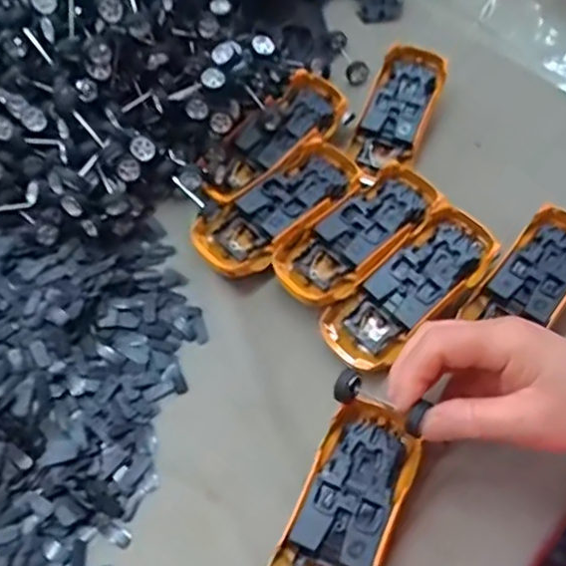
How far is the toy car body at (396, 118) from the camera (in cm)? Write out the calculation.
Edges: (424, 49), (373, 176)
Actual size ~ 11.2 cm
Apparent size = sqrt((424 - 373)**2 + (176 - 49)**2) = 137 px
Focal length ~ 620 px
Distance from the camera = focal length * actual size / apparent size = 620 * 11.2 / 137 = 50.7 cm
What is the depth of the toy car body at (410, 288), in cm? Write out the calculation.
Edges: (339, 357), (484, 227)
Actual size ~ 13.2 cm
Apparent size = sqrt((484 - 339)**2 + (357 - 227)**2) = 195 px
Distance from the camera = focal length * actual size / apparent size = 620 * 13.2 / 195 = 42.0 cm
